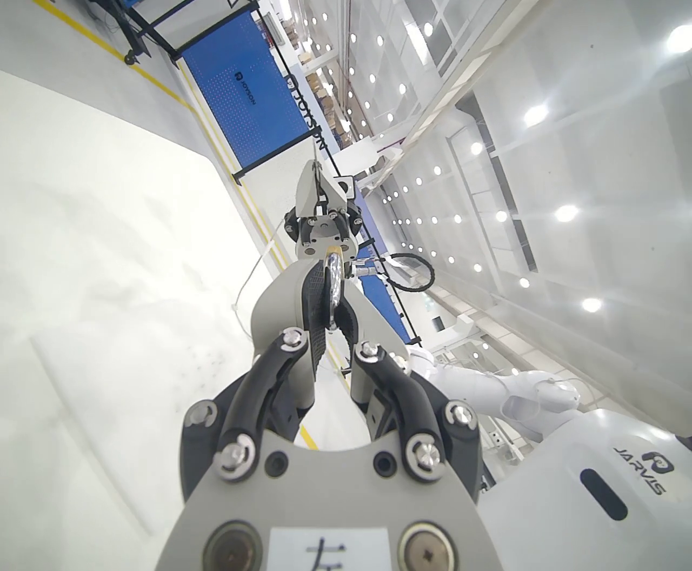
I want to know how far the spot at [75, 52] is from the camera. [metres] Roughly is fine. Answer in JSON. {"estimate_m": 1.3}
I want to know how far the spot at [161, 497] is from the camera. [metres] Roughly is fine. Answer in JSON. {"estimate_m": 0.2}
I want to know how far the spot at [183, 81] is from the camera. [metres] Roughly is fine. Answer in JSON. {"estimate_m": 2.8}
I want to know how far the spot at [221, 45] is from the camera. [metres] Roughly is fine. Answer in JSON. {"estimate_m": 2.7}
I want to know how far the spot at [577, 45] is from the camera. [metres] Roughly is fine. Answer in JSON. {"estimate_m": 2.8}
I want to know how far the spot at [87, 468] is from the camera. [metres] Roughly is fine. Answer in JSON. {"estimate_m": 0.2}
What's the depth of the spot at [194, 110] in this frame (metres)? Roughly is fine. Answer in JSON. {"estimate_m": 2.8}
